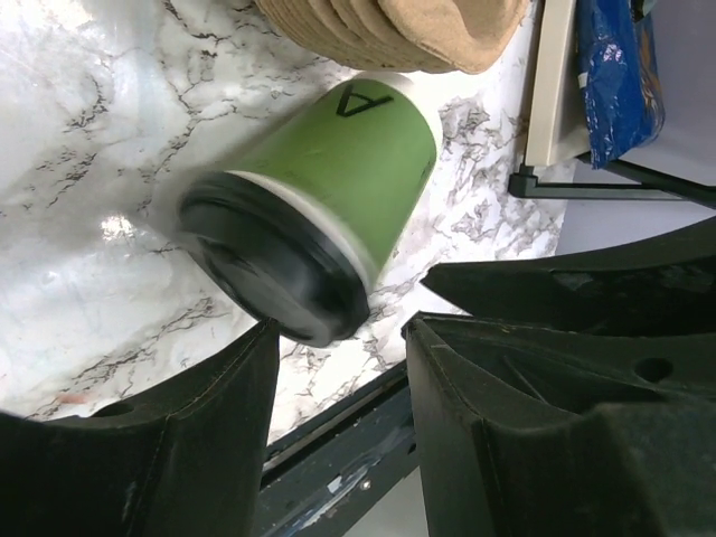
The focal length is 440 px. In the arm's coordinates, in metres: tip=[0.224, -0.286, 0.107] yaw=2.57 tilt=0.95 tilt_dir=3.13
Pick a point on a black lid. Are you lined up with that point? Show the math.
Black lid: pixel (262, 251)
Going straight down, the gripper lands at: (319, 318)
Gap right in the image ≈ -0.012 m
Gap up in the image ≈ 0.026 m
Image right, in the arm's axes = (cos(yaw), sin(yaw)) = (cos(2.57), sin(2.57)) = (-0.841, 0.541)
Image up, in the arm's axes = (-sin(yaw), cos(yaw)) = (-0.541, -0.841)
Move = gap right × image right + gap up × image up = -0.012 × (-0.841, 0.541) + 0.026 × (-0.541, -0.841) = (-0.004, -0.028) m
Target = tip + move = (0.224, -0.286) + (-0.004, -0.028) = (0.220, -0.314) m
Length of the move = √((-0.004)² + (-0.028)²) = 0.028 m
Lined up (within 0.02 m)? 0.028 ≥ 0.02, so no
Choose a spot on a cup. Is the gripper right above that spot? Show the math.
Cup: pixel (297, 226)
Going straight down, the gripper lands at: (319, 318)
Gap right in the image ≈ 0.000 m
Gap up in the image ≈ 0.032 m
Image right, in the arm's axes = (cos(yaw), sin(yaw)) = (cos(2.57), sin(2.57)) = (-0.841, 0.541)
Image up, in the arm's axes = (-sin(yaw), cos(yaw)) = (-0.541, -0.841)
Move = gap right × image right + gap up × image up = 0.000 × (-0.841, 0.541) + 0.032 × (-0.541, -0.841) = (-0.017, -0.027) m
Target = tip + move = (0.224, -0.286) + (-0.017, -0.027) = (0.207, -0.313) m
Length of the move = √((-0.017)² + (-0.027)²) = 0.032 m
Lined up (within 0.02 m)? 0.032 ≥ 0.02, so no
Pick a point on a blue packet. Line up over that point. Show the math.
Blue packet: pixel (620, 84)
Going straight down, the gripper lands at: (319, 318)
Gap right in the image ≈ 0.368 m
Gap up in the image ≈ 0.070 m
Image right, in the arm's axes = (cos(yaw), sin(yaw)) = (cos(2.57), sin(2.57)) = (-0.841, 0.541)
Image up, in the arm's axes = (-sin(yaw), cos(yaw)) = (-0.541, -0.841)
Move = gap right × image right + gap up × image up = 0.368 × (-0.841, 0.541) + 0.070 × (-0.541, -0.841) = (-0.347, 0.140) m
Target = tip + move = (0.224, -0.286) + (-0.347, 0.140) = (-0.123, -0.146) m
Length of the move = √((-0.347)² + 0.140²) = 0.374 m
Lined up before the move (within 0.02 m)? 0.374 ≥ 0.02, so no
